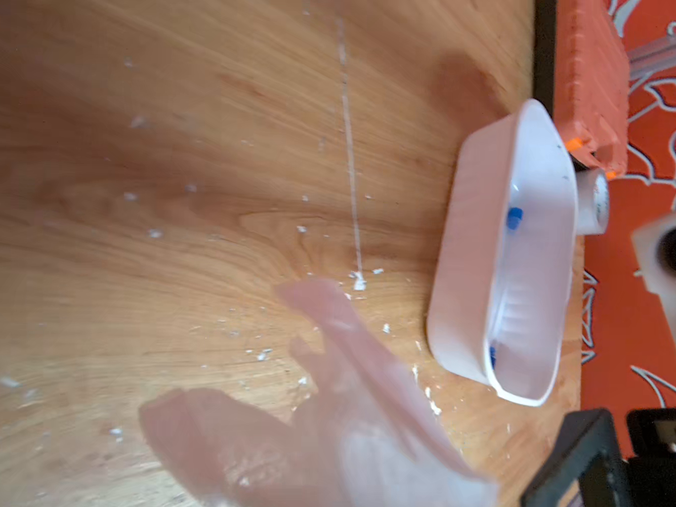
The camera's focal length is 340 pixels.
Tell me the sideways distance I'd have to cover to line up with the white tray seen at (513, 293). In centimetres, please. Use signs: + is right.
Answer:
16.3
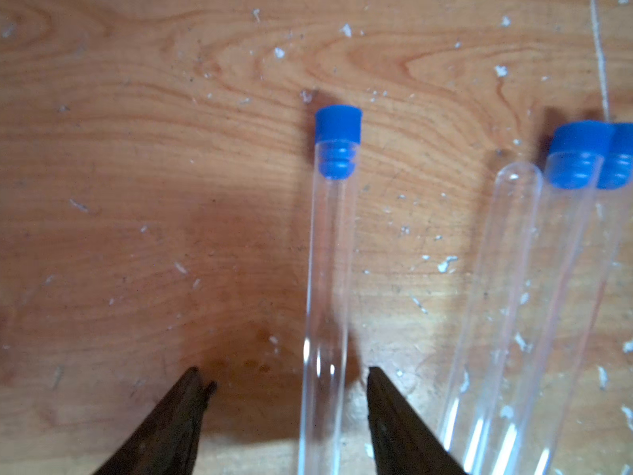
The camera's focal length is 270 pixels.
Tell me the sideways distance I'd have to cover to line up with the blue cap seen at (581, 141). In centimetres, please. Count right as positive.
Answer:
10.9
